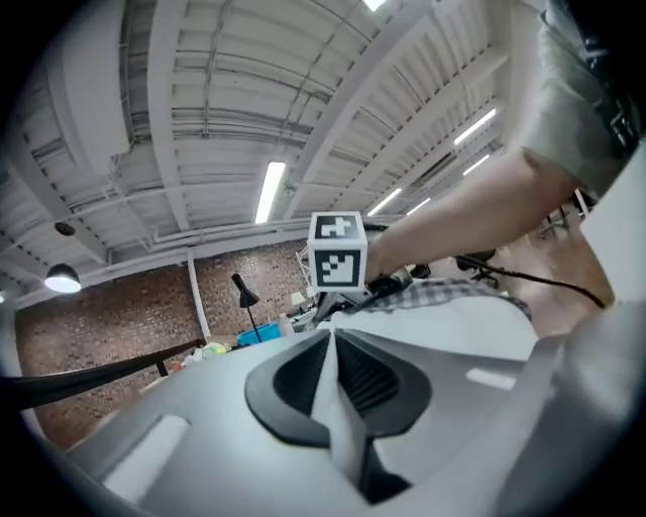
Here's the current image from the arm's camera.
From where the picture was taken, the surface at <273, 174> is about five feet away.
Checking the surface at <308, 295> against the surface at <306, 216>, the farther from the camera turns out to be the surface at <306, 216>.
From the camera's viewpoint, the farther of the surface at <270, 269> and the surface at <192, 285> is the surface at <270, 269>.
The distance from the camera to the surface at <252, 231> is nine feet.
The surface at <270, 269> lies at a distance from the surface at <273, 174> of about six feet.
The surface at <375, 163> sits nine feet from the camera.
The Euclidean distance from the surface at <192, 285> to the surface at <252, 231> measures five feet.
